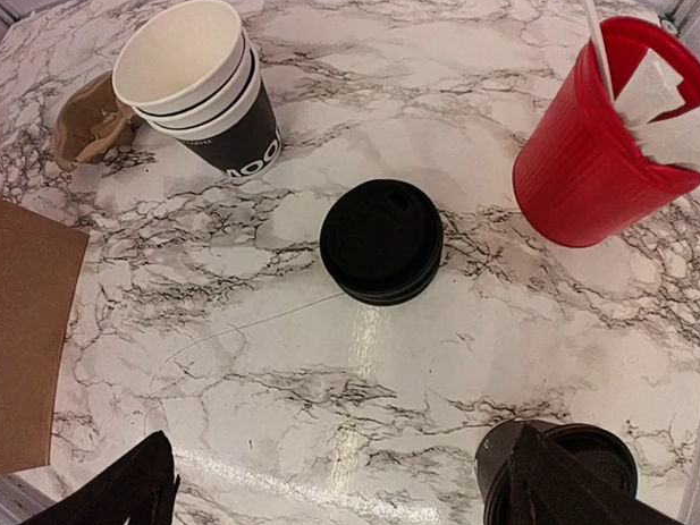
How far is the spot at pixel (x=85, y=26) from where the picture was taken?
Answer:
0.419 metres.
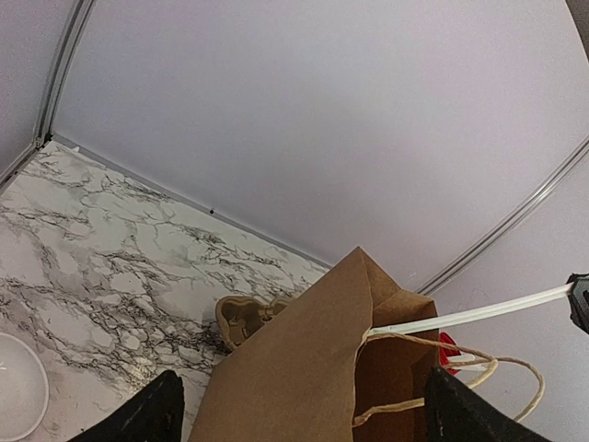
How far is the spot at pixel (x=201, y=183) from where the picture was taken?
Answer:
0.654 metres.
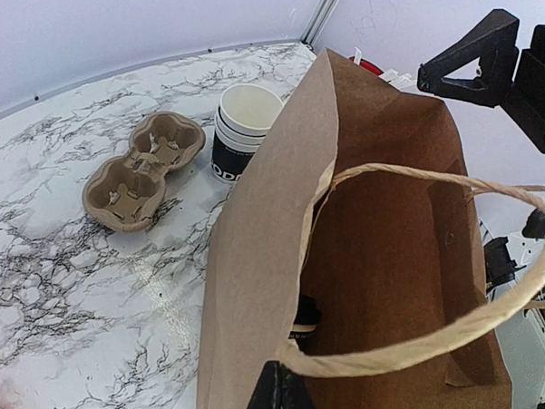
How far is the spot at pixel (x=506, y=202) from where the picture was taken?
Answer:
0.615 metres.
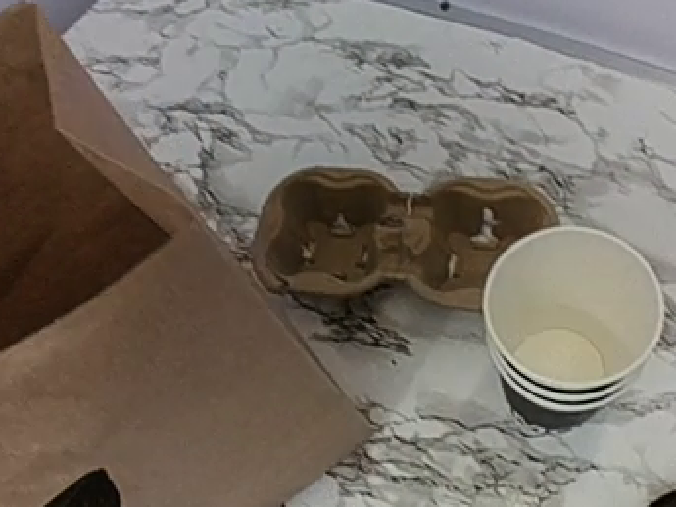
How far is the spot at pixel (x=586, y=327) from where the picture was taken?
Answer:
0.393 metres.
